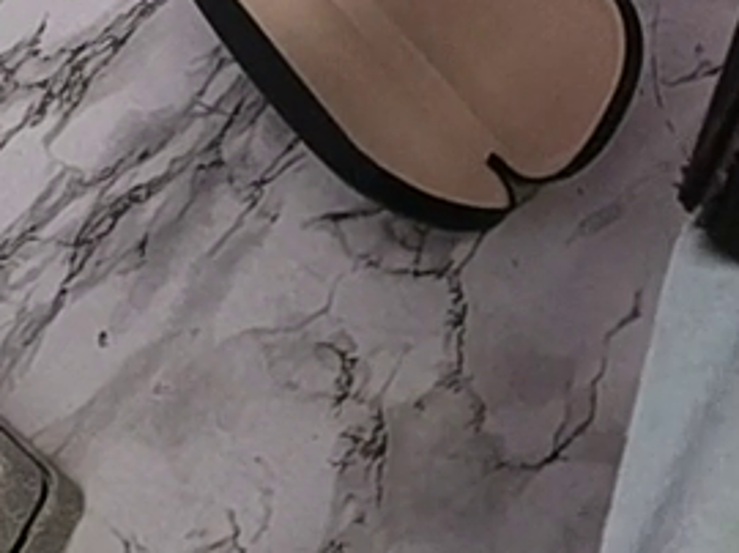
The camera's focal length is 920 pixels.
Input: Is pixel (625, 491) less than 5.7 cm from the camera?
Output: No
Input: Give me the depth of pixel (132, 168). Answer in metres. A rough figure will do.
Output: The distance between the lens and pixel (132, 168) is 0.30 m.
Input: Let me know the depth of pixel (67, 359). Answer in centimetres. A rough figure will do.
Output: The estimated depth of pixel (67, 359) from the camera is 27 cm.
